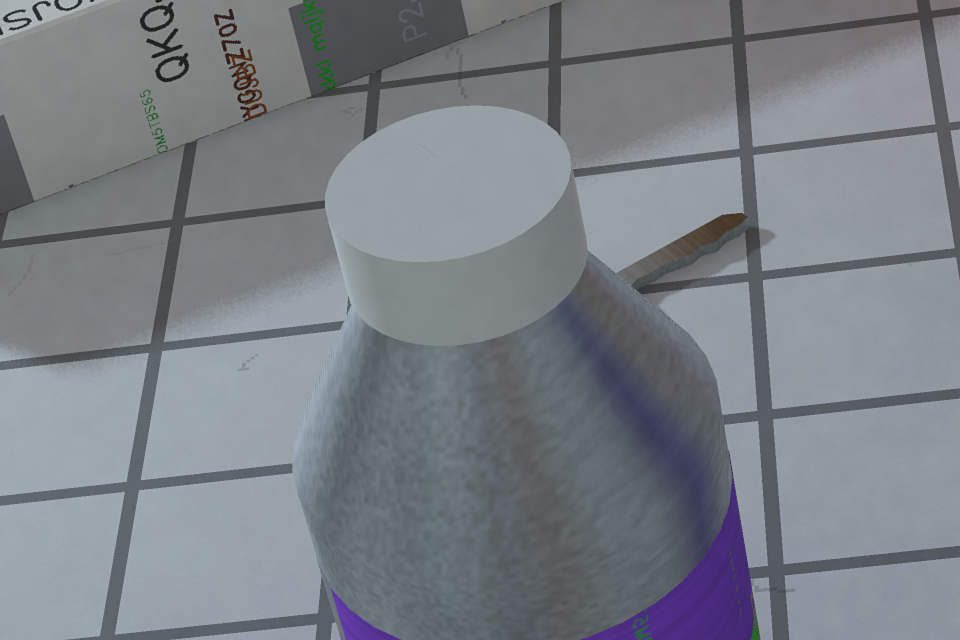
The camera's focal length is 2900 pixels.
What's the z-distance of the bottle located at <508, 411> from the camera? Along the camera's viewing axis, the bottle located at <508, 411> is 34.8cm out.
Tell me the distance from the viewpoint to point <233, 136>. By my estimate, point <233, 136> is 59.0cm from the camera.
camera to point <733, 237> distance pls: Looking through the camera, point <733, 237> is about 53.6cm away.
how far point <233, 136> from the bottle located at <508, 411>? From point <233, 136> to the bottle located at <508, 411> it is 25.3cm.
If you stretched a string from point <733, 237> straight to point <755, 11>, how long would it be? The Euclidean distance from point <733, 237> to point <755, 11> measures 7.3cm.
